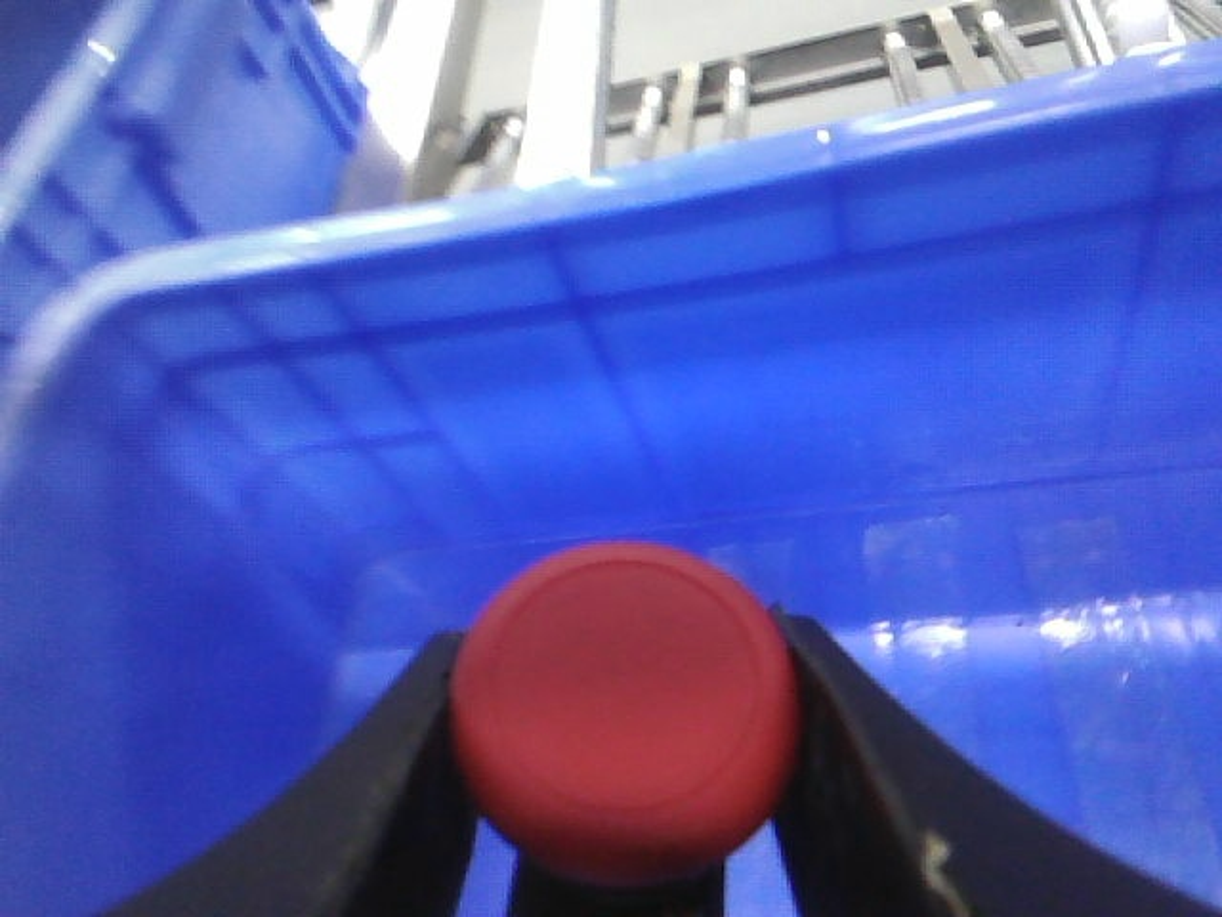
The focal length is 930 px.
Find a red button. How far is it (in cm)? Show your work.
Position in the image: (625, 692)
Edges: (455, 728), (796, 699)
Apparent size = √((796 − 455)² + (728 − 699)²) = 342 px
Physical size ≈ 3.3 cm
Depth = focal length × physical size ÷ apparent size = 930 × 3.3 ÷ 342 = 9.0 cm
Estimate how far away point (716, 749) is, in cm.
8.6
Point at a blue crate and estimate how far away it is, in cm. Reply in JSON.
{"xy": [888, 363], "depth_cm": 25.8}
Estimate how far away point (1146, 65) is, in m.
0.194
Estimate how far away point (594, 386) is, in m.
0.272
